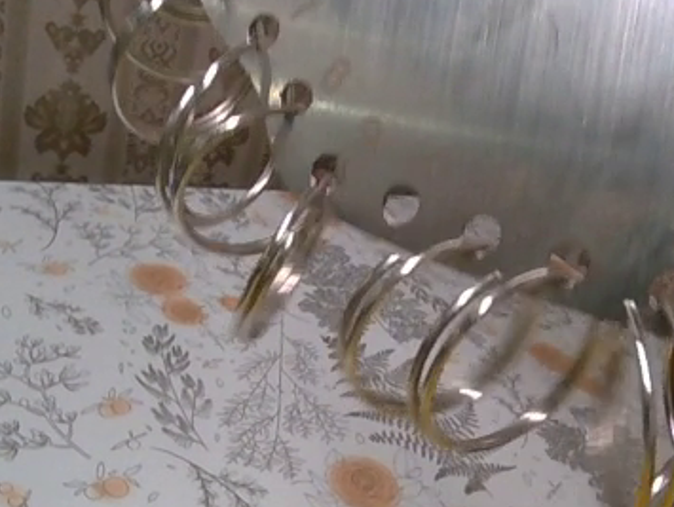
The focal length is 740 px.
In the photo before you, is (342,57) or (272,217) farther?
(272,217)

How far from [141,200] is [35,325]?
0.650ft

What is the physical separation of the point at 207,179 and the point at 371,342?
32.3 centimetres

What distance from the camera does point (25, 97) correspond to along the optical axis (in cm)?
65.4

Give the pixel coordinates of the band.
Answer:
[433, 367]

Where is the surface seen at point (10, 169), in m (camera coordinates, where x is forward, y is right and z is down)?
(0.679, -0.287, -0.073)

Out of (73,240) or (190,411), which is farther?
(73,240)

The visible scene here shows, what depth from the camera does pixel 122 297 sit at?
50.1 centimetres

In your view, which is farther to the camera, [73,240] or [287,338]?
[73,240]

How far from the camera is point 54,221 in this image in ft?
1.840

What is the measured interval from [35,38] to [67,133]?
8.7cm

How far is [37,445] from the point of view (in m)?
0.373

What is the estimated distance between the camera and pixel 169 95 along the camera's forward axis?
71.1 centimetres

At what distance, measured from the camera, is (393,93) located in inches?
3.39

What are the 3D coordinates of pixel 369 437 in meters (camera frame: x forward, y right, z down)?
(0.441, 0.020, 0.111)

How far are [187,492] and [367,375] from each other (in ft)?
0.530

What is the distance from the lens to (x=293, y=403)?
0.451 m

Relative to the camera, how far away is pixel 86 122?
689 mm
